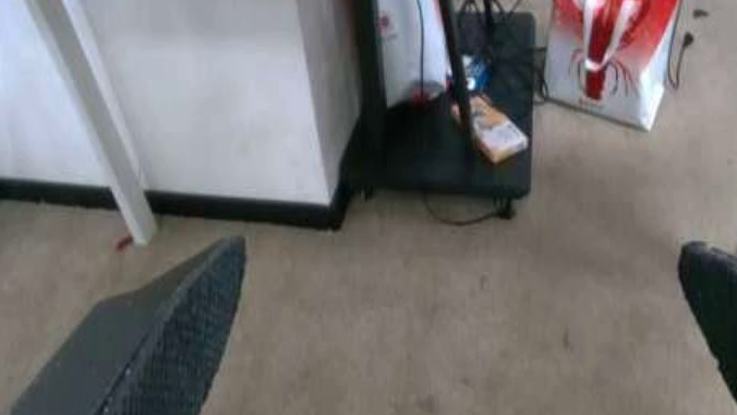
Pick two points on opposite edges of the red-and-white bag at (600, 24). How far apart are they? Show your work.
Physical size ≈ 27.2 cm
Edge pixels: (551, 15), (670, 38)
Size in pixels = √((670 - 551)² + (38 - 15)²) = 121 px
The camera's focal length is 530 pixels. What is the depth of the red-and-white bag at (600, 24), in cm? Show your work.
Depth = focal length · physical size / size in pixels = 530 · 27.2 / 121 = 119.1 cm
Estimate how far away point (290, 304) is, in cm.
101.4
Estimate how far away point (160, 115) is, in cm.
107.4
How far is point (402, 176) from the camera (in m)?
1.121
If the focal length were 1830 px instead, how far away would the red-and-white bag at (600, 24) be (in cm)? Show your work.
Depth = focal length · physical size / size in pixels = 1830 · 27.2 / 121 = 411.4 cm
